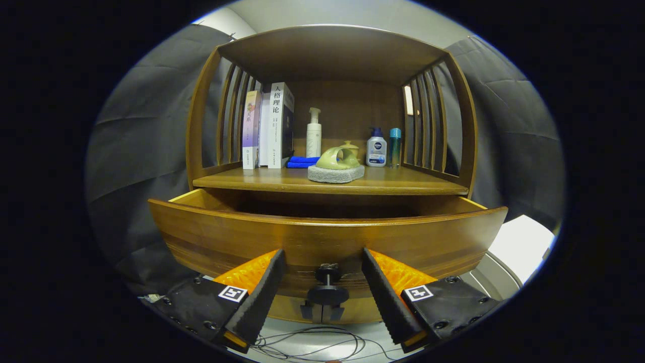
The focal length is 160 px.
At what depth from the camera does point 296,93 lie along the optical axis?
0.492 metres

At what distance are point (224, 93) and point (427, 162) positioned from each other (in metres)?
0.559

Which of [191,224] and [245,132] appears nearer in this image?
[191,224]

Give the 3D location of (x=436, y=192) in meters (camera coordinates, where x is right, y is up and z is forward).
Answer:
(0.182, -0.008, 0.229)

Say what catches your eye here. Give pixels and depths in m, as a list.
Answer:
- countertop stand books (267,126): 0.366 m
- blue cloth (301,161): 0.398 m
- wooden drawer (327,237): 0.135 m
- black knob (327,274): 0.130 m
- white pump bottle (314,133): 0.434 m

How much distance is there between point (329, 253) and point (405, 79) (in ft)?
2.009

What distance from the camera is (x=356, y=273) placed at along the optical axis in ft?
0.472

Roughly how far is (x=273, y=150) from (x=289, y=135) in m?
0.120

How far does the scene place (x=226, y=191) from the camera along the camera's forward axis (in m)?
0.319

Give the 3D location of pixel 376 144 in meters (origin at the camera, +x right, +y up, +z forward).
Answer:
(0.148, 0.148, 0.454)

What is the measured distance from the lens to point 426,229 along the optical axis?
0.436 feet

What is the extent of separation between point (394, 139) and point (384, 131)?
0.099m

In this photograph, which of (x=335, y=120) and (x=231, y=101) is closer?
(x=231, y=101)

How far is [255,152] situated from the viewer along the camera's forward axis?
1.235 feet

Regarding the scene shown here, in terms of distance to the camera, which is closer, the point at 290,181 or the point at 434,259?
the point at 434,259

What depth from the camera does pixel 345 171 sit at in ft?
0.799

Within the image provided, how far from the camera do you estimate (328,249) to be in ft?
0.453

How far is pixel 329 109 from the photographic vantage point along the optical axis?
509 mm
